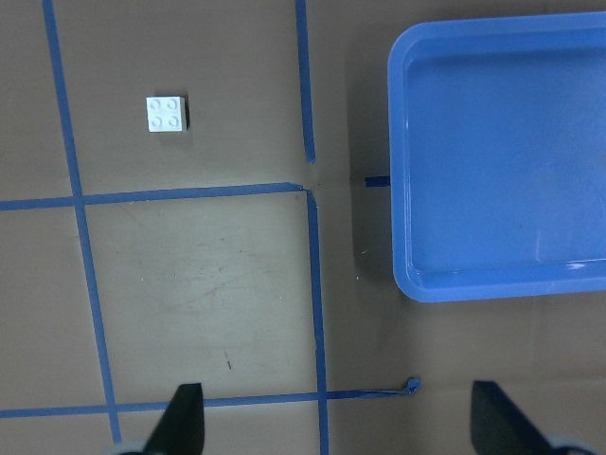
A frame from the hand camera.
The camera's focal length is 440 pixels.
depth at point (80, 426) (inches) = 20.0
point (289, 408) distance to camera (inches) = 19.9
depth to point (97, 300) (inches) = 18.8
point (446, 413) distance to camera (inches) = 20.0
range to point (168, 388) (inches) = 19.6
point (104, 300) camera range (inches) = 18.8
